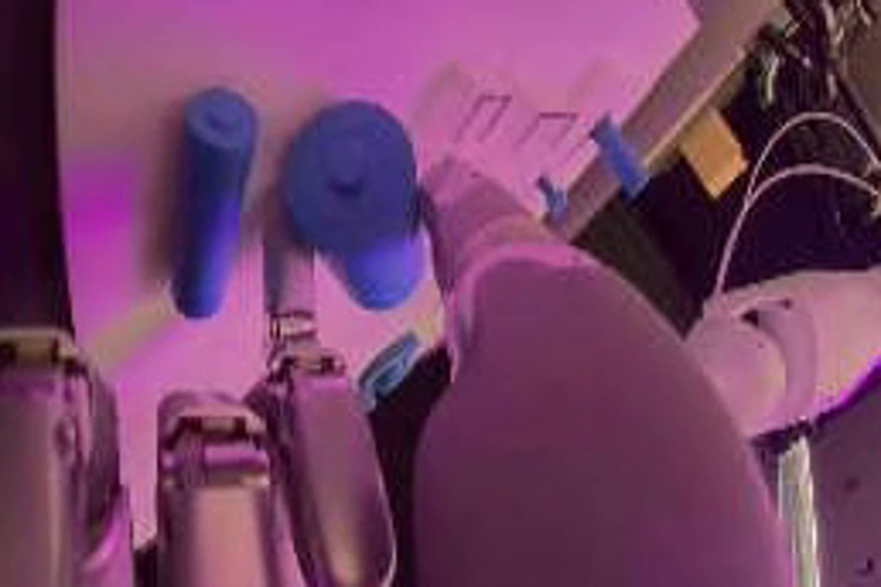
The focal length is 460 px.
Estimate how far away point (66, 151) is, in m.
0.067
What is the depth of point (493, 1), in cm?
11.6
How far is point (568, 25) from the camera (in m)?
0.153
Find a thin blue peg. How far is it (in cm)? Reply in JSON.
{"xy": [216, 196], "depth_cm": 8.2}
